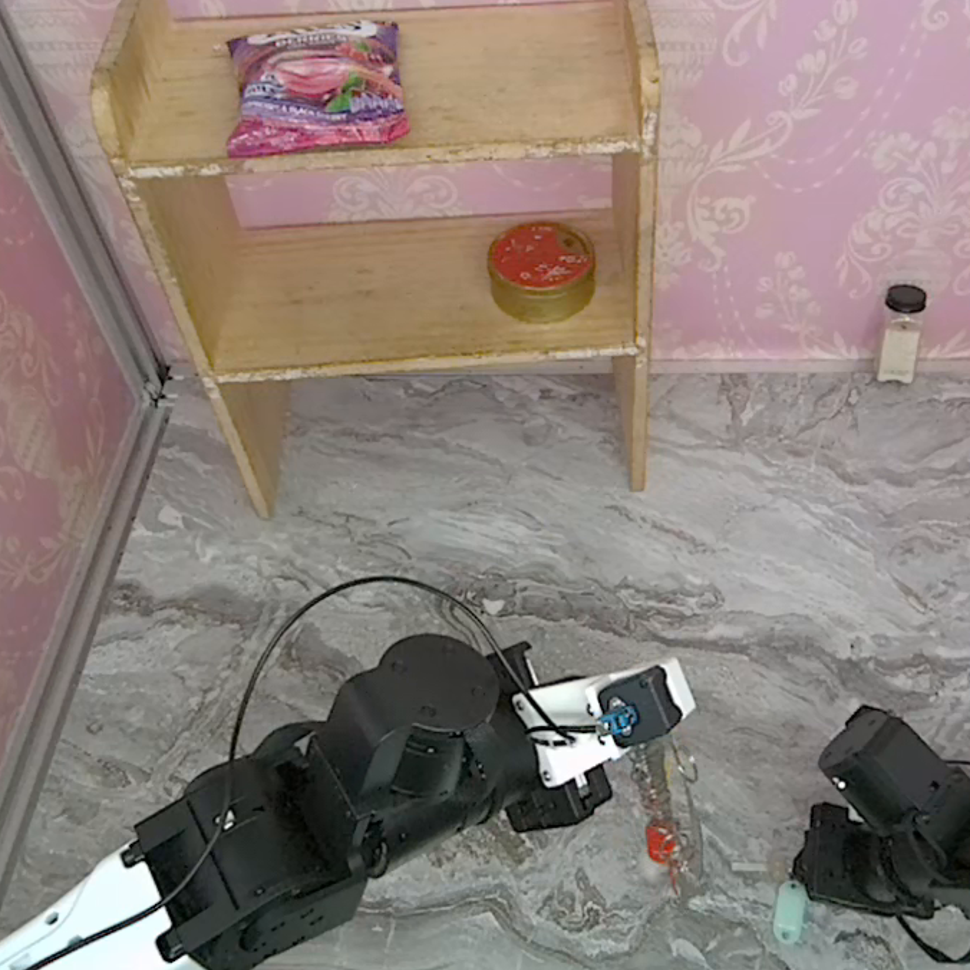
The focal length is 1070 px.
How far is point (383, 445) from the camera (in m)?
1.168
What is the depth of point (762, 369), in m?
1.247
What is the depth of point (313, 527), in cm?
109.5
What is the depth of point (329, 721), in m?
0.483
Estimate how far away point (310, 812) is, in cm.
51.1
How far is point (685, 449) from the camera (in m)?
1.163
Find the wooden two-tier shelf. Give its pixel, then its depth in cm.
(267, 313), 98.5 cm
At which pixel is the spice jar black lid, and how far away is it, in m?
(900, 340), 1.181 m
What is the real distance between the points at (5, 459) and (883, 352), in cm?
90.7
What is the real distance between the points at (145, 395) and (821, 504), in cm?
80.4
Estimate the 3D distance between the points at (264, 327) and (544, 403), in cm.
34.2
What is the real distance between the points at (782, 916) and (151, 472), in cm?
79.0
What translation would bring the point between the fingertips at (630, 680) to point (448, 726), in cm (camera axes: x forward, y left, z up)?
-19.6, 8.5, 1.9
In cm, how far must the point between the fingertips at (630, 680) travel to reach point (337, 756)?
22.9
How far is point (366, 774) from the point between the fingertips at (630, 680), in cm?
23.0
